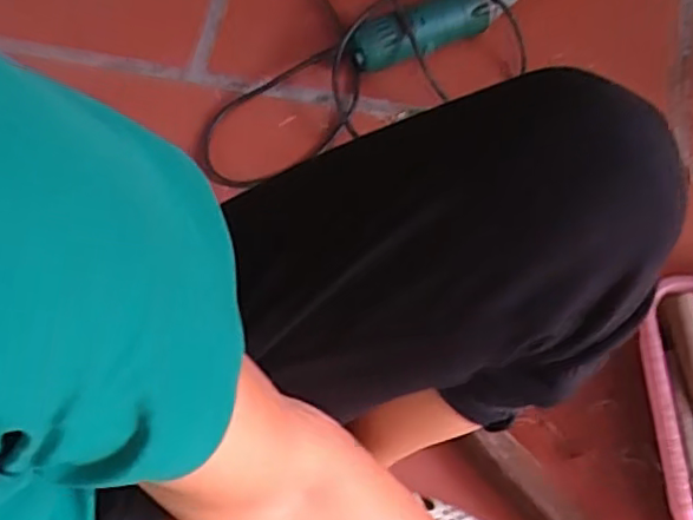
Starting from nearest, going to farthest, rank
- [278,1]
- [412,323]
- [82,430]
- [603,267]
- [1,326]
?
1. [1,326]
2. [82,430]
3. [603,267]
4. [412,323]
5. [278,1]

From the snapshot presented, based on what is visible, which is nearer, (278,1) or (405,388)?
(405,388)

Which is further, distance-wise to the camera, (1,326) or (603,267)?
(603,267)

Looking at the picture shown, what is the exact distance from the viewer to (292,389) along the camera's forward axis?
351 mm

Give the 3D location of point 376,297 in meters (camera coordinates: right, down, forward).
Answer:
(0.013, 0.017, 0.319)

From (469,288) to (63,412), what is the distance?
0.565ft

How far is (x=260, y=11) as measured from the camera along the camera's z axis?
2.713 feet

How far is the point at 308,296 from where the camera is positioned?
33.0 cm

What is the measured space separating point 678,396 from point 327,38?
0.545m

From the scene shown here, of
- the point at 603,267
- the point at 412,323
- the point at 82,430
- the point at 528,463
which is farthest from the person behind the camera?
the point at 528,463

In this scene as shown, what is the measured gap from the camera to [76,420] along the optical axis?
19.6 centimetres

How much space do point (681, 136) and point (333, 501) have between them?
1.926 ft

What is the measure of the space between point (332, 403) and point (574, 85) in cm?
18.6

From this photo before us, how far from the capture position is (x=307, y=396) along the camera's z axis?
35.5cm

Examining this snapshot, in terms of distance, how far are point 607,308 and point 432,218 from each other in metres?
0.084

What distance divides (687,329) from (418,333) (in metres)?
0.365

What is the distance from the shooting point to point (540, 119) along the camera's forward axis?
0.316 m

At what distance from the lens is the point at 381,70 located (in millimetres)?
765

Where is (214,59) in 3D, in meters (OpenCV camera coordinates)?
(-0.165, -0.251, 0.906)

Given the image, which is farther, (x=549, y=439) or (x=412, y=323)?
(x=549, y=439)

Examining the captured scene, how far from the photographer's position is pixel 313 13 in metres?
0.833

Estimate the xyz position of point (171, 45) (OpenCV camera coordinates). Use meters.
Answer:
(-0.294, -0.362, 1.224)

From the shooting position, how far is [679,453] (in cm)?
54.3
